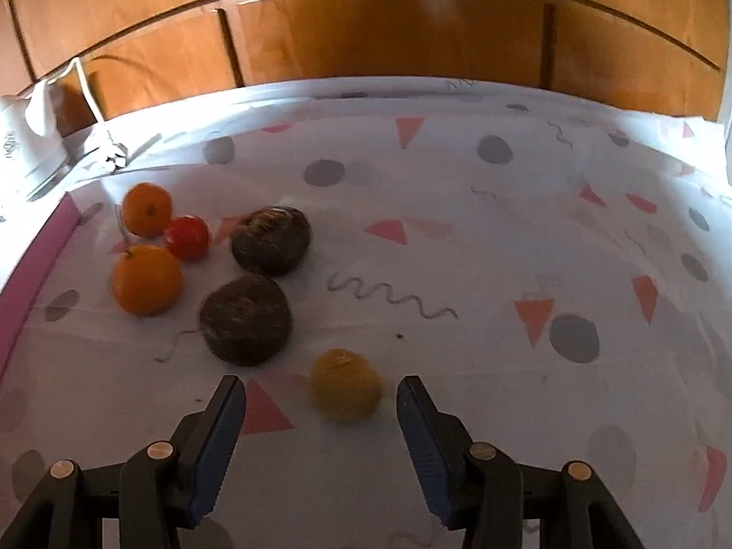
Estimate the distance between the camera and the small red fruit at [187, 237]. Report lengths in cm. approx. 19.7 centimetres
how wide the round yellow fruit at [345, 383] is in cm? approx. 2.7 centimetres
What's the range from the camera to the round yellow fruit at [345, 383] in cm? approx. 12.1 centimetres
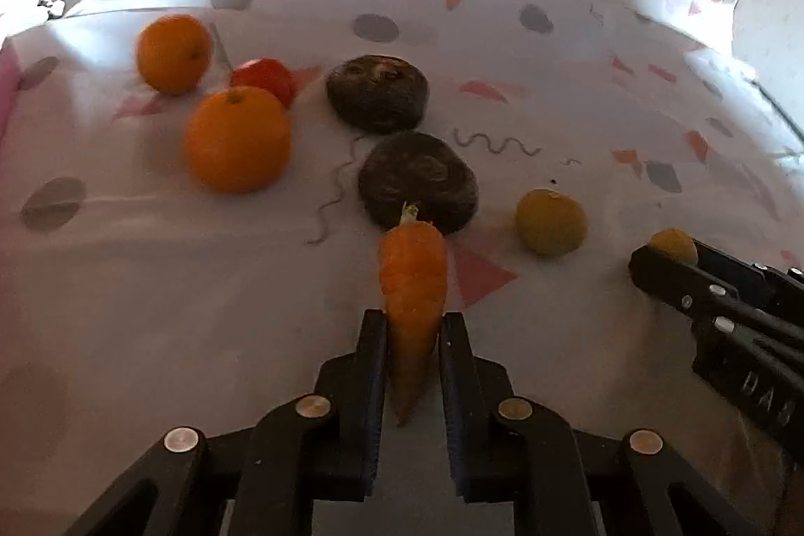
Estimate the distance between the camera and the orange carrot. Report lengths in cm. approx. 12.5 centimetres
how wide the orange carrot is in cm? approx. 1.5 centimetres
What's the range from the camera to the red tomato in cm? approx. 17.4 centimetres
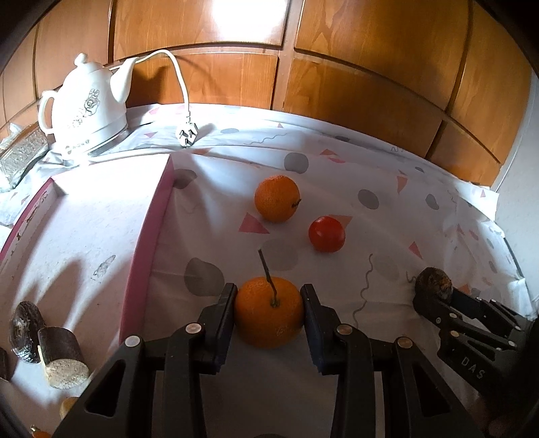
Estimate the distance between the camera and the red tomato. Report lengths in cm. approx. 15.8 centimetres
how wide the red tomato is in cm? approx. 3.0 centimetres
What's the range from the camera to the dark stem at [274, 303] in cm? approx. 9.5 centimetres
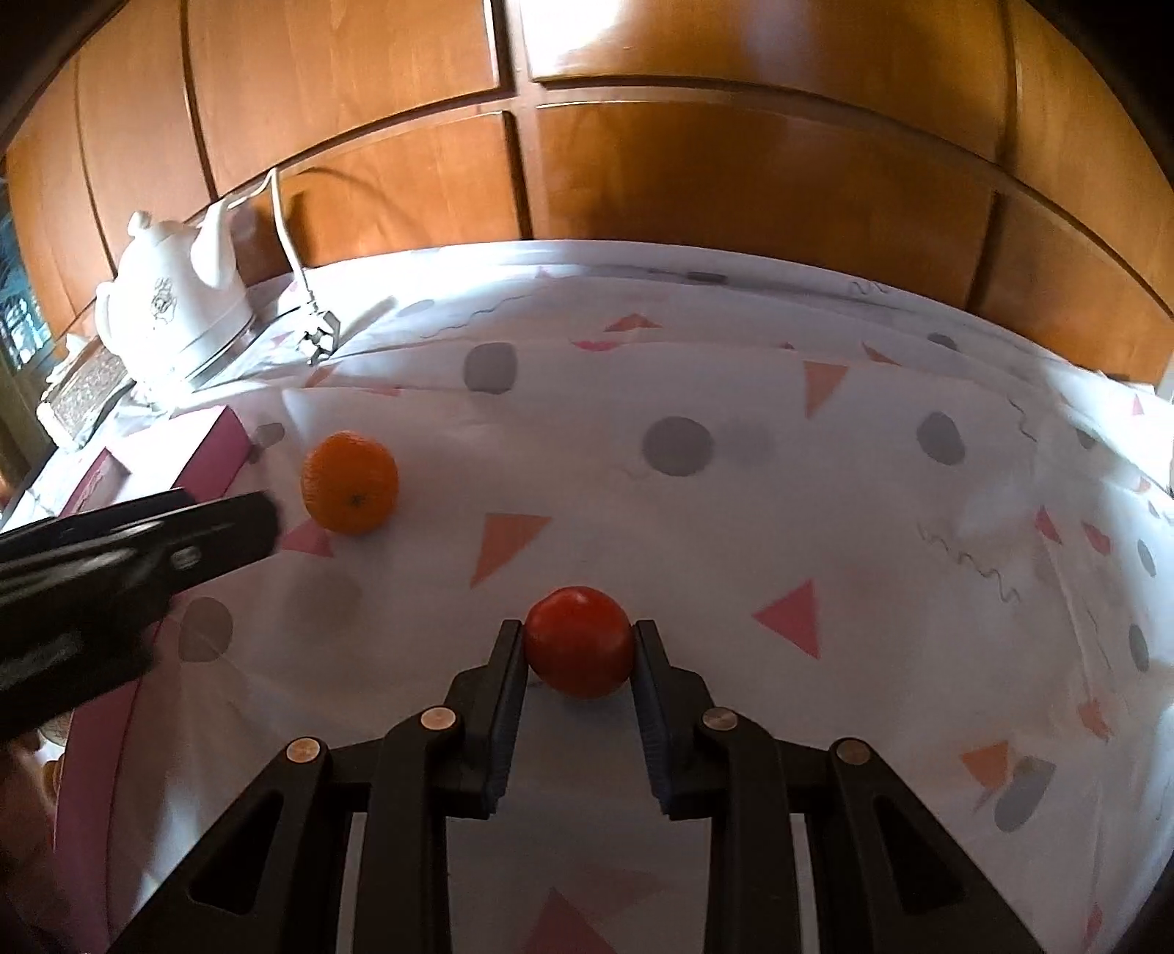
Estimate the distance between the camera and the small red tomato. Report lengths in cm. approx. 10.9 centimetres
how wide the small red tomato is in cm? approx. 2.8 centimetres
